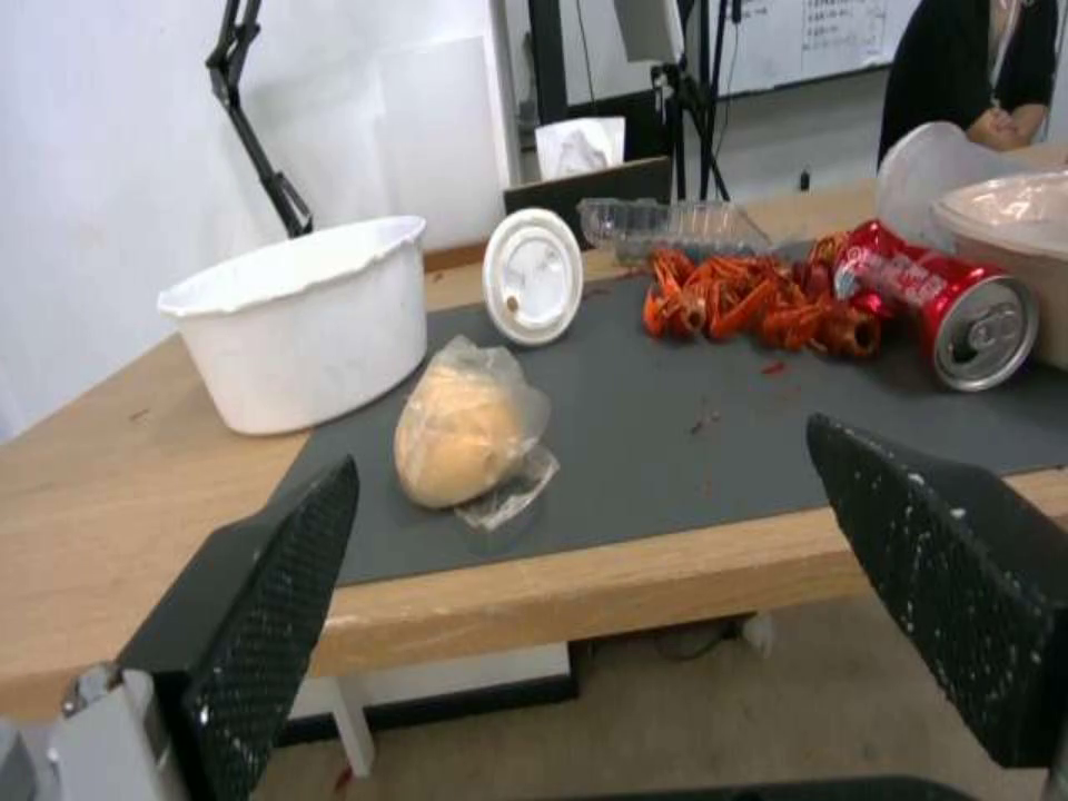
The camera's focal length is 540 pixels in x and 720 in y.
Please estimate how far the tub at x=300, y=322 lies from the bun at x=463, y=437.
175 millimeters.

Could a parallel gripper set to 200 millimeters close around the bun at x=463, y=437? True or false?
True.

Depth to the tub at x=300, y=322, please.
397 millimeters.

